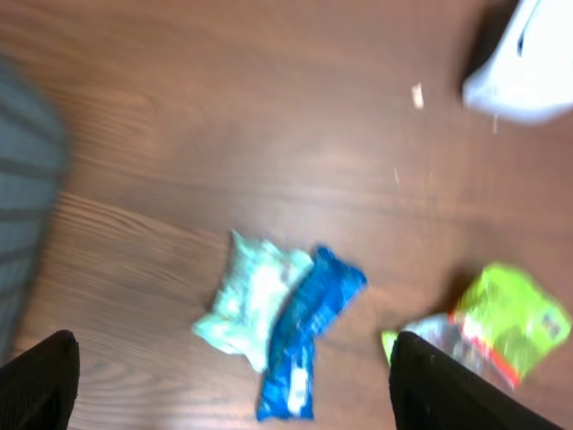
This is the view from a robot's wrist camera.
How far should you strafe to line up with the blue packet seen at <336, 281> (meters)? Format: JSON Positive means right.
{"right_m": 0.107}

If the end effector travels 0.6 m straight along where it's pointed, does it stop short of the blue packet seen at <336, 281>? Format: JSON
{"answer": false}

